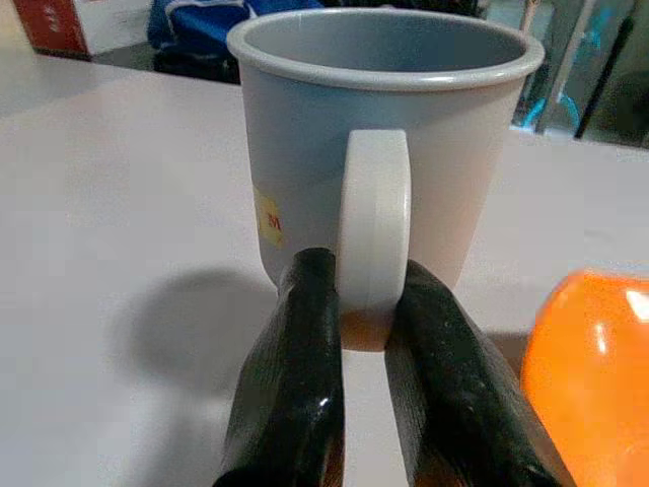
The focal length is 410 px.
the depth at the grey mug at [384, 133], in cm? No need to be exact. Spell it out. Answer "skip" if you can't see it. nine centimetres
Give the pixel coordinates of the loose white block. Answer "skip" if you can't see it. skip
